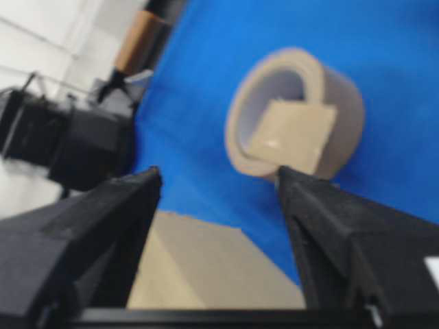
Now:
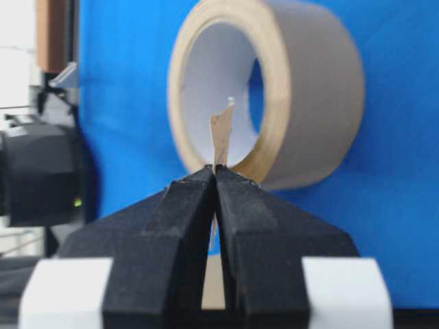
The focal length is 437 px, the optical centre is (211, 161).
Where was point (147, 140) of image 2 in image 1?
[191, 142]
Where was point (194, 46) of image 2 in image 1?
[264, 79]
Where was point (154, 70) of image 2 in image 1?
[217, 94]
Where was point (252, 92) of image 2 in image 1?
hidden
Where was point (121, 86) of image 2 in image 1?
[183, 98]
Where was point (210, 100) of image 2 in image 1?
[259, 118]
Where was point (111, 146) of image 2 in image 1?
[156, 141]
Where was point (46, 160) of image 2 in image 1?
[98, 135]
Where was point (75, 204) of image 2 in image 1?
[106, 177]
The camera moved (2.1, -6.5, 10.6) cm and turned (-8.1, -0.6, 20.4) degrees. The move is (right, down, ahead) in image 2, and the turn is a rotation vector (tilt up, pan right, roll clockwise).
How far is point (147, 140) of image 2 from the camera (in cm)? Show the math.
Match in image 1: (191, 142)
Lens distortion: small
Corrected for the turn = (191, 142) rotated by (8.1, 0.6, -20.4) degrees = (179, 88)
Shift in y = 88 - 140 = -52 px
Pixels from centre = 88 - 161 = -73 px
Depth = (focal length * move down - pixels from centre * move ahead) / shift = (437 * (-6.5) - (-73) * 10.6) / (-52) = (-2840.5 - (-773.8)) / (-52) = -2066.7 / (-52) = 39.7 cm
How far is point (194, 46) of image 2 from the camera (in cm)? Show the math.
Match in image 1: (264, 79)
Lens distortion: small
Corrected for the turn = (264, 79) rotated by (8.1, 0.6, -20.4) degrees = (226, -1)
Shift in y = -1 - 46 = -47 px
Pixels from centre = -1 - 161 = -162 px
Depth = (focal length * move down - pixels from centre * move ahead) / shift = (437 * (-6.5) - (-162) * 10.6) / (-47) = (-2840.5 - (-1717.2)) / (-47) = -1123.3 / (-47) = 23.9 cm
